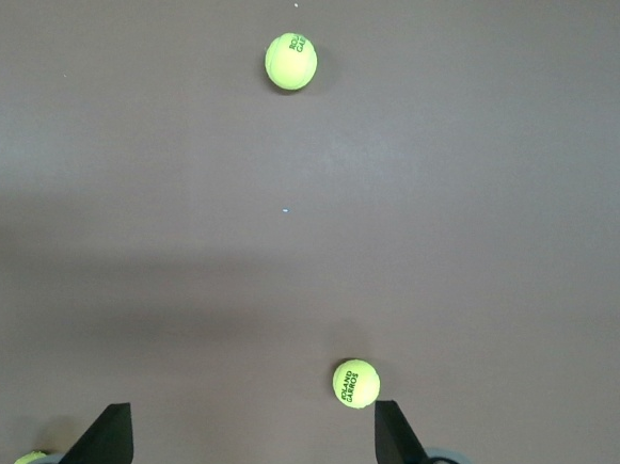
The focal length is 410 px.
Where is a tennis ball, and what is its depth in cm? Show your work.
Pixel: (291, 56)
Endpoints: (265, 61), (316, 61)
Span in pixels = 316 - 265 = 51 px
Real span ≈ 6.6 cm
Distance = focal length * real span / span in pixels = 410 * 6.6 / 51 = 53.1 cm
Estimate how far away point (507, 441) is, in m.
0.66
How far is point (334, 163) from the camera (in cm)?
59.6
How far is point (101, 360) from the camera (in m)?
0.64
